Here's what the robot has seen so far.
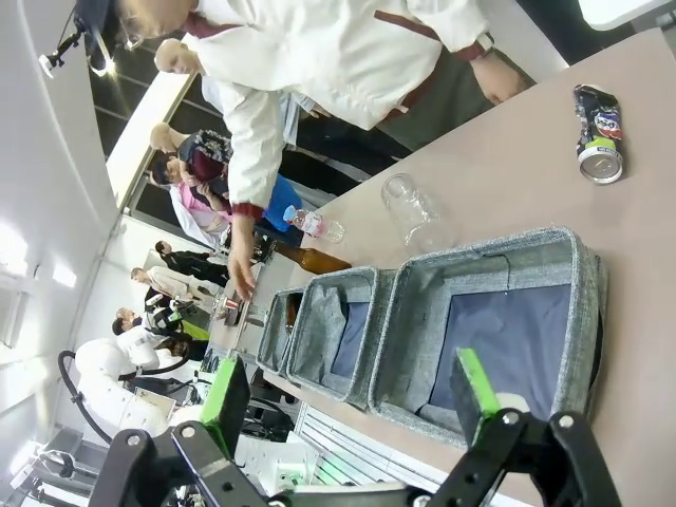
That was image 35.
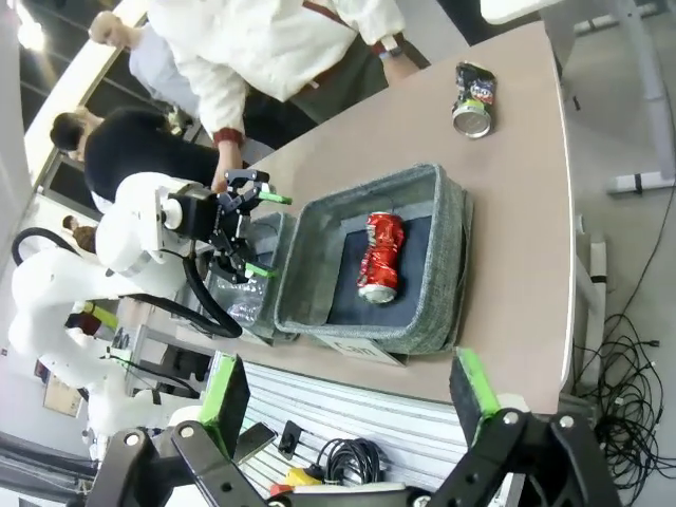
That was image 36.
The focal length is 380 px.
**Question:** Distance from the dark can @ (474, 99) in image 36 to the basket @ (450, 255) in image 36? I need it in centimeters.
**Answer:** My estimate is 25.2 cm.

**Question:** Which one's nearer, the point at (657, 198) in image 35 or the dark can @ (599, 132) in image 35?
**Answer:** The nearer one is the point at (657, 198) in image 35.

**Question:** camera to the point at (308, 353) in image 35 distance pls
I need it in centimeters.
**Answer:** Roughly 82.1 cm from the viewpoint.

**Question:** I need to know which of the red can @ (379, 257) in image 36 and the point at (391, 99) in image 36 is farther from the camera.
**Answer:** The point at (391, 99) in image 36 is the farther one.

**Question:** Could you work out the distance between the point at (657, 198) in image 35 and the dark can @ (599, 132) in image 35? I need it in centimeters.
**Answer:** Roughly 10.3 cm in a straight line.

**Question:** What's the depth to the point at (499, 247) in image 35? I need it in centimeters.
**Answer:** Approximately 41.4 cm.

